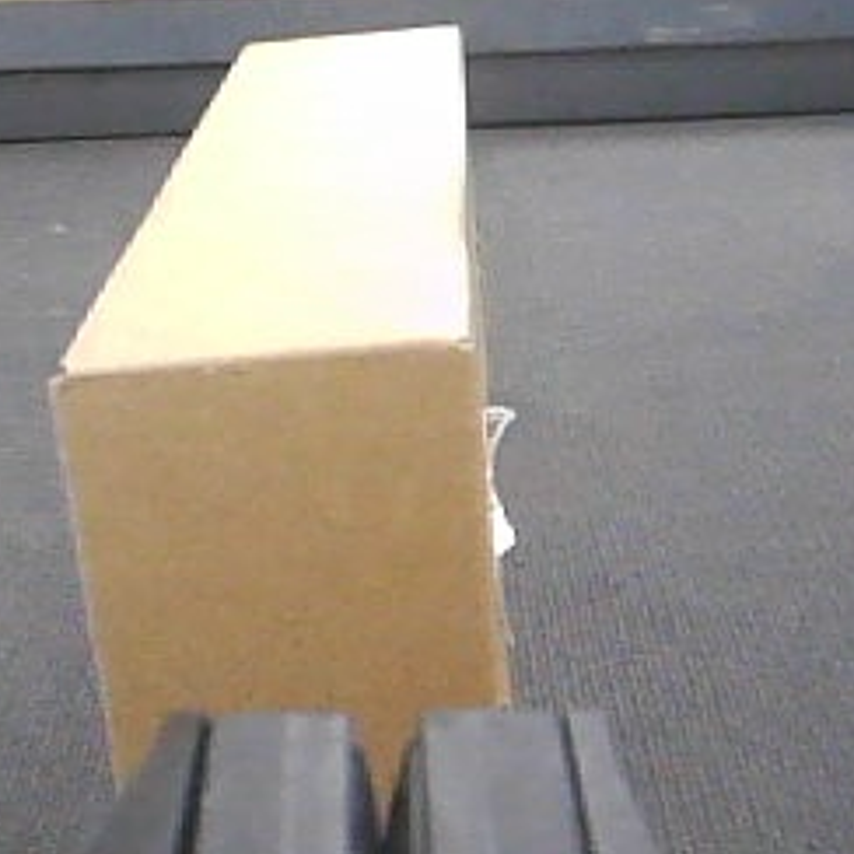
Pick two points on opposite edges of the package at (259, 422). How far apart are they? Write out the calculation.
Real size: about 5.4 cm
Edges: (56, 438), (485, 405)
Size in pixels = sqrt((485 - 56)^2 + (438 - 405)^2) = 430 px
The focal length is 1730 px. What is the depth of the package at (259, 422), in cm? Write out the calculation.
Depth = focal length * real size / size in pixels = 1730 * 5.4 / 430 = 21.7 cm
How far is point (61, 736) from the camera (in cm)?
41.8
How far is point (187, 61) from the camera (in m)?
0.956
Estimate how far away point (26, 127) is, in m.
0.974
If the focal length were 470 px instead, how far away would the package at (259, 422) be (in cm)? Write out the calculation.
Depth = focal length * real size / size in pixels = 470 * 5.4 / 430 = 5.9 cm
